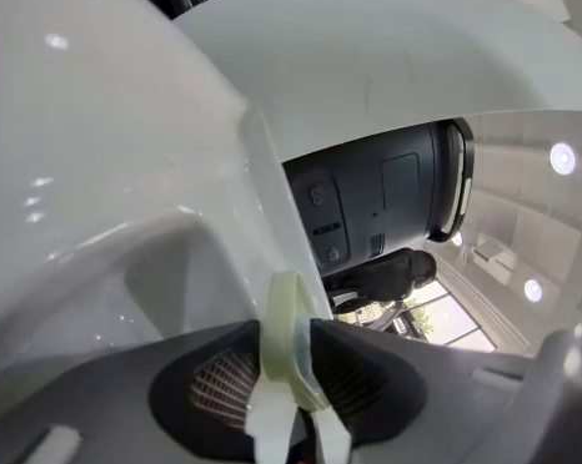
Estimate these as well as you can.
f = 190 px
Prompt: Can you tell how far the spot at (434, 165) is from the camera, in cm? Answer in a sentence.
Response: The spot at (434, 165) has a depth from the camera of 45.9 centimetres.

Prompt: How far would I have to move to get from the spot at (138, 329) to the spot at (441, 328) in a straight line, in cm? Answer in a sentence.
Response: The straight-line distance between the spot at (138, 329) and the spot at (441, 328) is 613.4 centimetres.

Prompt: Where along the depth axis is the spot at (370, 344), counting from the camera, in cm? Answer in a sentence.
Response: The spot at (370, 344) has a depth from the camera of 6.6 centimetres.

